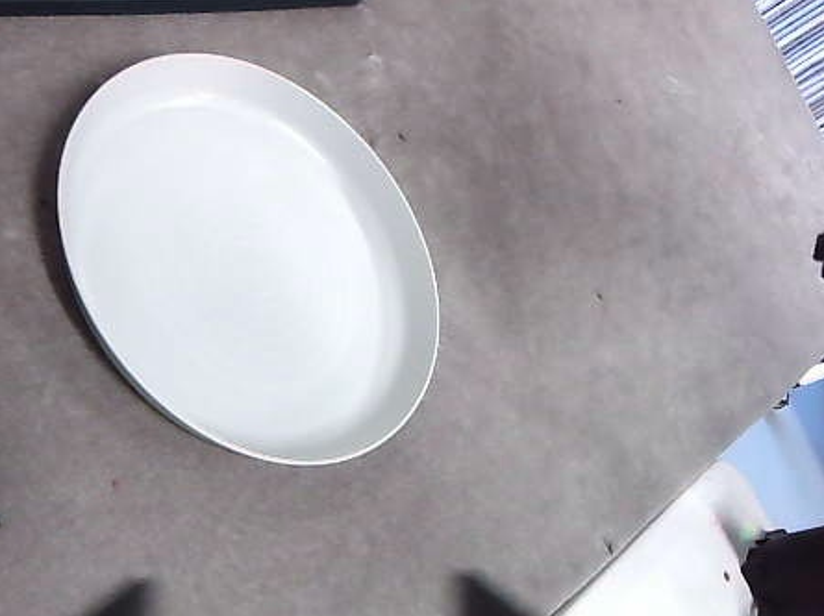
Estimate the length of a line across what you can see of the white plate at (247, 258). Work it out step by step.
True size: about 18.6 cm
Edge pixels: (87, 101), (406, 420)
Size in the image = sqrt((406 - 87)^2 + (420 - 101)^2) = 451 px
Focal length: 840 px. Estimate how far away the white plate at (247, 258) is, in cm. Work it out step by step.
Distance = focal length * true size / size in the image = 840 * 18.6 / 451 = 34.6 cm
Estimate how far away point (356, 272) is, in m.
0.40
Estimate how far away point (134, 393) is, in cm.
31.8
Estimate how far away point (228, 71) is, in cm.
37.4
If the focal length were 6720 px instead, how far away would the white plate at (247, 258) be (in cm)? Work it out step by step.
Distance = focal length * true size / size in the image = 6720 * 18.6 / 451 = 277.1 cm
